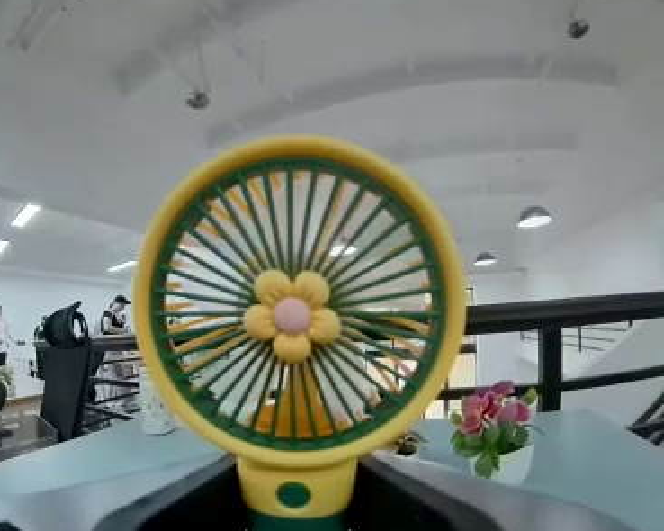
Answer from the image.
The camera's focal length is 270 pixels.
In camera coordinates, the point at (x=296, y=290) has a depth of 3.2 in.
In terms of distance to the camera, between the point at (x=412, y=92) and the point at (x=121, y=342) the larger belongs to the point at (x=412, y=92).
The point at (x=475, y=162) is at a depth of 170.2 in.
